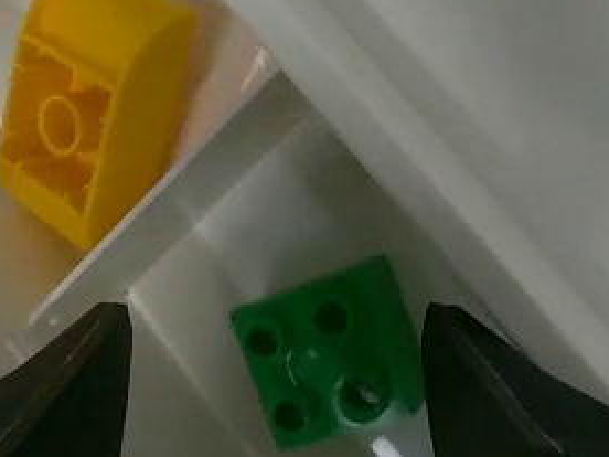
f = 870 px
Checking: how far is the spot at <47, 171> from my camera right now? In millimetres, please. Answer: 199 mm
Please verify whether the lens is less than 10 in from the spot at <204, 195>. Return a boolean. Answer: true
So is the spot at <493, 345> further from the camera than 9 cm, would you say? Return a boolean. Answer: true
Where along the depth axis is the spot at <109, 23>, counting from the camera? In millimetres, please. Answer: 188 mm
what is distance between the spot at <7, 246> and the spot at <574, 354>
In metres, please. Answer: 0.129 m
